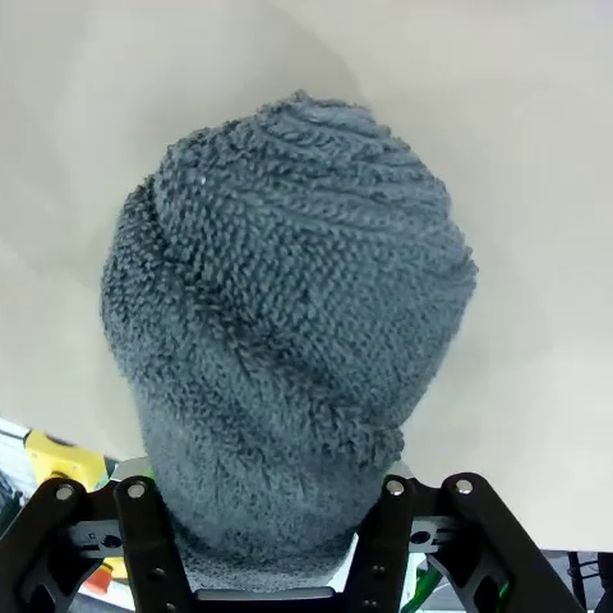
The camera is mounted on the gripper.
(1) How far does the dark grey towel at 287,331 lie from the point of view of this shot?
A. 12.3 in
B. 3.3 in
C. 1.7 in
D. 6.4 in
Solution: B
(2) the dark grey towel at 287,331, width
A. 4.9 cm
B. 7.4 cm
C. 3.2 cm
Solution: B
